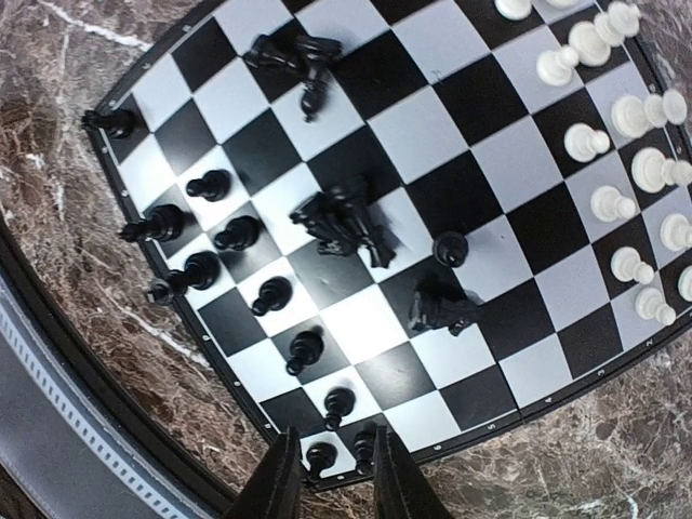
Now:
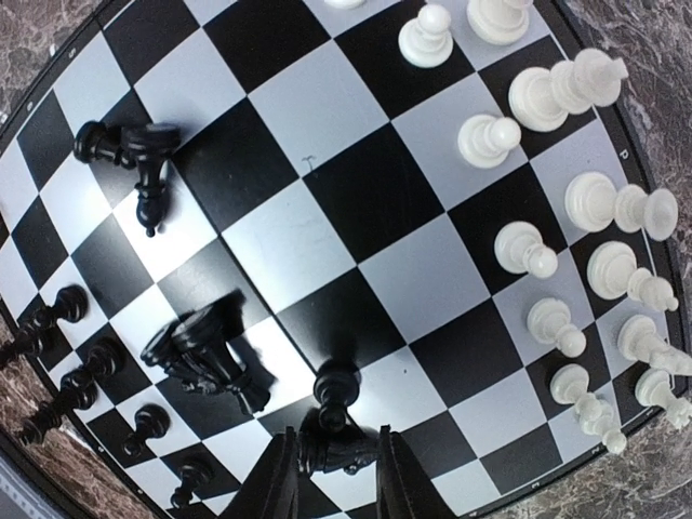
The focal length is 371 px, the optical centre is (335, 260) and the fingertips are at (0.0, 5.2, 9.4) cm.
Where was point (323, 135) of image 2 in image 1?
[446, 57]
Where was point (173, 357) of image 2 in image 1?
[319, 216]
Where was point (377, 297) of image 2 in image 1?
[483, 174]
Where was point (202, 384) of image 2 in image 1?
[338, 244]
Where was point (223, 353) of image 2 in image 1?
[363, 212]
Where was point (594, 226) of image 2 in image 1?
[632, 130]
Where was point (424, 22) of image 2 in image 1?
out of view
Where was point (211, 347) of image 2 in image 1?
[355, 203]
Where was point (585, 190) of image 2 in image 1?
[625, 106]
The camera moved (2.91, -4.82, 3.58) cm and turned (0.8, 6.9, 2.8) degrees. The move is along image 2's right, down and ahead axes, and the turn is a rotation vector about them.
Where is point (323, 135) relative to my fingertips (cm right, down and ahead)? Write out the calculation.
Match in image 1: (446, 57)
Lens distortion: too large to triangulate
Depth by eye ≈ 10.6 cm
Right of the camera = (x − centre x) × depth ÷ focal length = (323 − 335) × 10.6 ÷ 371 = -0.3 cm
Down from the camera = (y − centre y) × depth ÷ focal length = (135 − 260) × 10.6 ÷ 371 = -3.6 cm
From the fingertips = (right, down, depth) − fingertips = (-0.3, -3.6, 10.6) − (0.0, 5.2, 9.4) = (-0.3, -8.8, 1.2) cm
Between the fingers? no
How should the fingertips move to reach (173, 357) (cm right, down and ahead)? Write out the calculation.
Match in image 1: (319, 216)
Lens distortion: large, but it has little effect on this depth
Corrected for the turn = (319, 216) rotated by (-0.8, -6.9, -2.8) degrees = (272, 223)
Parallax in y = 223 − 357 = -134 px
Pixels from centre = 223 − 260 = -37 px
Depth = (focal length × move down − pixels from centre × move ahead) ÷ parallax = (371 × (-4.82) − (-37) × 3.58) ÷ (-134) = (-1788.22 − (-132.46)) ÷ (-134) = -1655.76 ÷ (-134) = 12.4 cm
Right of the camera ≈ -5.9 cm
Down from the camera ≈ 3.6 cm
From the fingertips = (right, down, depth) − fingertips = (-5.9, 3.6, 12.4) − (0.0, 5.2, 9.4) = (-5.9, -1.6, 3.0) cm
Between the fingers? no
